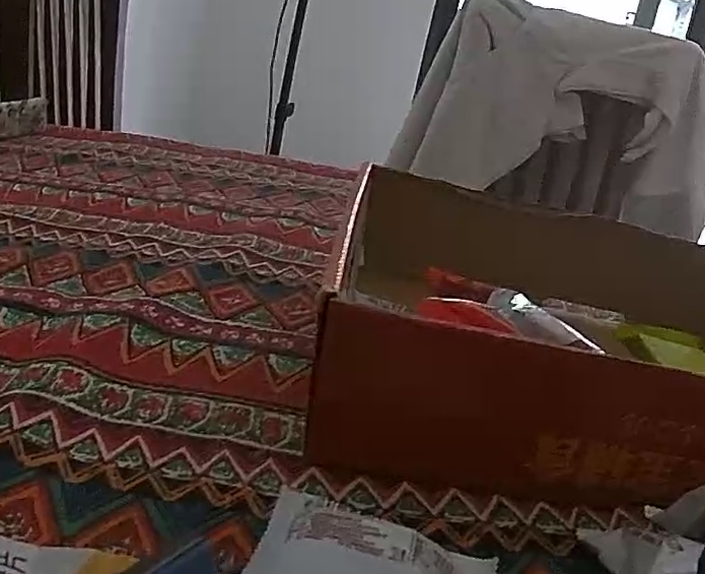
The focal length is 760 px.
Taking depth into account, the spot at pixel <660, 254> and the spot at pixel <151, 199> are 14 inches apart.
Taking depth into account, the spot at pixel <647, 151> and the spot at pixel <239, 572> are 46 inches apart.
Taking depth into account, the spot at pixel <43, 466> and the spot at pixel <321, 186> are 17 inches apart.
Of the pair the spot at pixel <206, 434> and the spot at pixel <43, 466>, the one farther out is the spot at pixel <206, 434>.
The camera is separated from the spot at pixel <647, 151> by 48 inches.
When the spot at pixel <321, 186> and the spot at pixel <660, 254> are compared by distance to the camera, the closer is the spot at pixel <660, 254>.
